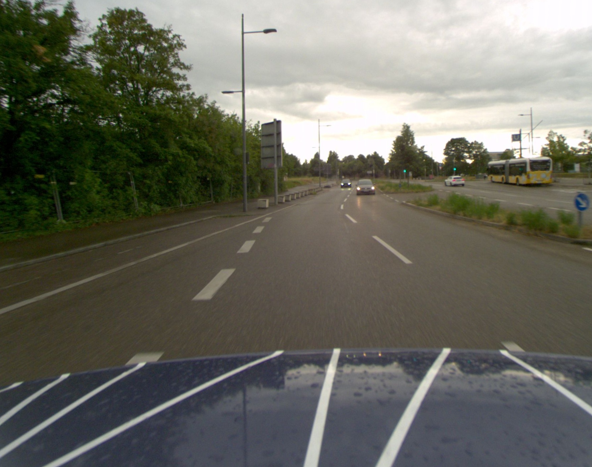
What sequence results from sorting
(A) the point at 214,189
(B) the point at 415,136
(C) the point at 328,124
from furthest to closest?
1. (C) the point at 328,124
2. (B) the point at 415,136
3. (A) the point at 214,189

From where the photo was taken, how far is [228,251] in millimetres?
8536

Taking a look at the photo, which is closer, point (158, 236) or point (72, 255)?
point (72, 255)

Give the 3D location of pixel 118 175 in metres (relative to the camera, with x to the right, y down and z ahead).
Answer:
(-6.85, -2.34, 13.57)

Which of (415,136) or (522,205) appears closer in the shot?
(522,205)

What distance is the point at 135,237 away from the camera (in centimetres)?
1046

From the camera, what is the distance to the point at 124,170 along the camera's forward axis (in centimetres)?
1412

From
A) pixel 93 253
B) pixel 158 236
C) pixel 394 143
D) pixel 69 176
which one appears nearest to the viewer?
pixel 93 253

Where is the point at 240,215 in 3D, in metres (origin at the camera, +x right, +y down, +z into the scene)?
(-2.51, -0.92, 16.01)

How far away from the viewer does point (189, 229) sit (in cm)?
1240

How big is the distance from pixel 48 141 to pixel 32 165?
1.05 metres

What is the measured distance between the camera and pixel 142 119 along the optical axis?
589 inches

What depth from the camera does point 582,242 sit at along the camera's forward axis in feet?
20.0

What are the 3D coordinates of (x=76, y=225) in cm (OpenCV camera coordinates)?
(-729, -37, 1218)

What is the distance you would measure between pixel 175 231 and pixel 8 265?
471cm

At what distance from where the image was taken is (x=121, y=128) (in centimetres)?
1495

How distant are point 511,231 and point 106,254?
10.3 meters

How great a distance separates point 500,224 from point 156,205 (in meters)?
15.3

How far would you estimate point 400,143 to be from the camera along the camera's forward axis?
107 feet

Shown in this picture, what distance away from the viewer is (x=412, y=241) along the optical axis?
831 cm

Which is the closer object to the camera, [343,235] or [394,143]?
[343,235]

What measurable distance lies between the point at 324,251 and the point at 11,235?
9.07m

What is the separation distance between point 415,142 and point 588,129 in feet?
57.9
